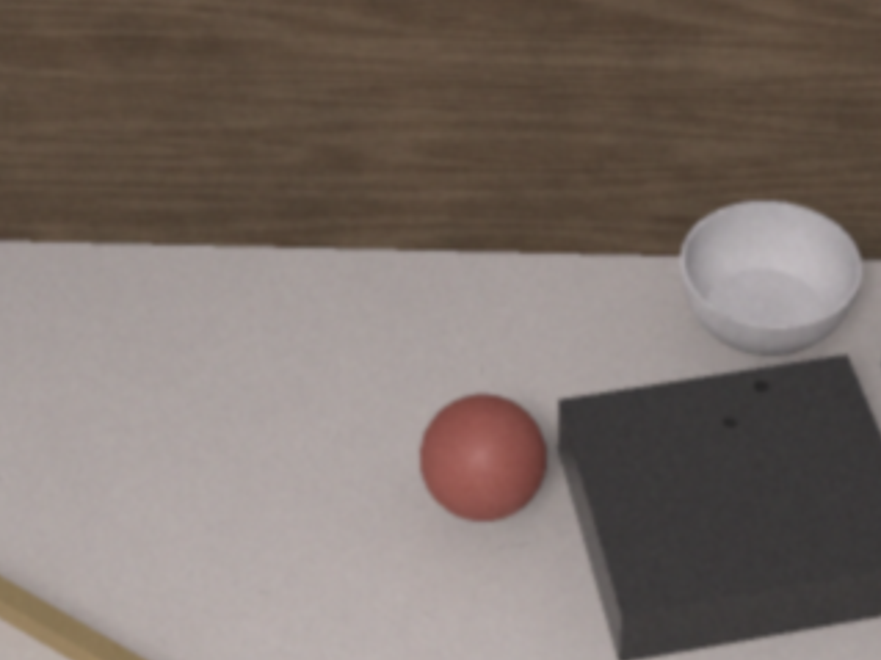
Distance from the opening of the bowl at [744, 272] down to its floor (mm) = 32
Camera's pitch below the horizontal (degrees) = 46
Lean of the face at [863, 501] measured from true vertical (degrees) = 90
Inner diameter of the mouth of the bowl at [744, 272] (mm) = 82
